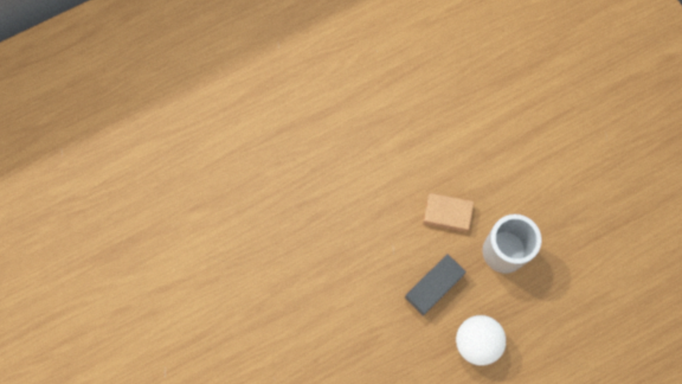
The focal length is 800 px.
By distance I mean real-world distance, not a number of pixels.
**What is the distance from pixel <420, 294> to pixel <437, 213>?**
104 millimetres.

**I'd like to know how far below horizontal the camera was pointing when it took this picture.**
74 deg.

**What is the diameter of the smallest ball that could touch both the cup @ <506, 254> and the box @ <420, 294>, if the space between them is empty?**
32 millimetres.

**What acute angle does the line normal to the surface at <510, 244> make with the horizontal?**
90 deg.

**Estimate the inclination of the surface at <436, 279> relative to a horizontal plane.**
0 deg.

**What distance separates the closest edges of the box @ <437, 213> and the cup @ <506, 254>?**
24 millimetres.

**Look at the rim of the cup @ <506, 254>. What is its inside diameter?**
48 millimetres.

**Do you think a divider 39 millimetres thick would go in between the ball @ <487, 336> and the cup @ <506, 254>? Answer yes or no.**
Yes.

